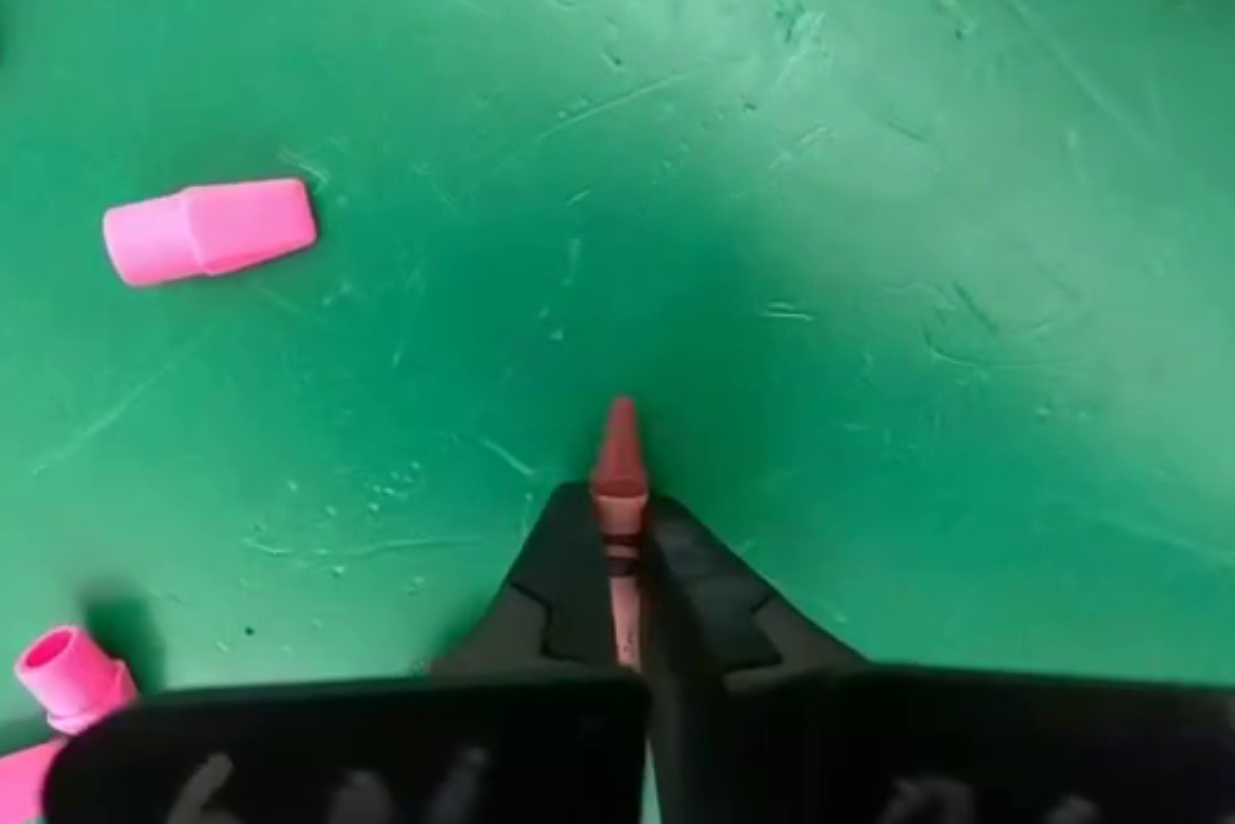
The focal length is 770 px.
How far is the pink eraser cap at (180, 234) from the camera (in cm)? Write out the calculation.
Physical size ≈ 2.7 cm
Edges: (108, 245), (311, 215)
Size in pixels = √((311 - 108)² + (245 - 215)²) = 205 px
Distance = focal length × physical size / size in pixels = 770 × 2.7 / 205 = 10.1 cm
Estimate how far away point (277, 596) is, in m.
0.118
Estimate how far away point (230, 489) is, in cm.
11.4
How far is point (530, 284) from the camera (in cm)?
10.1
